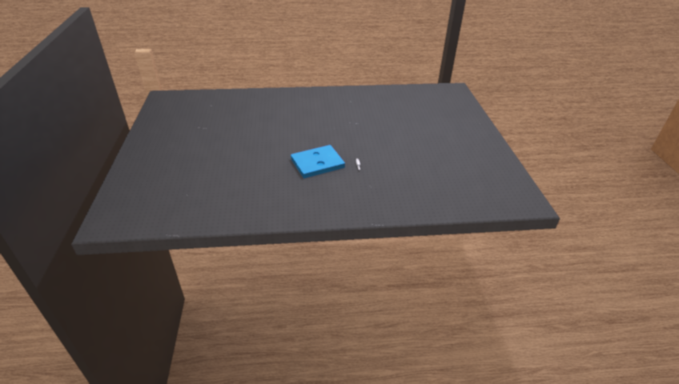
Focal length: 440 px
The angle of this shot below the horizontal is 39 degrees.
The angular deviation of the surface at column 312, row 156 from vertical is 86 degrees.
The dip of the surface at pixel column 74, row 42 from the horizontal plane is 90 degrees.
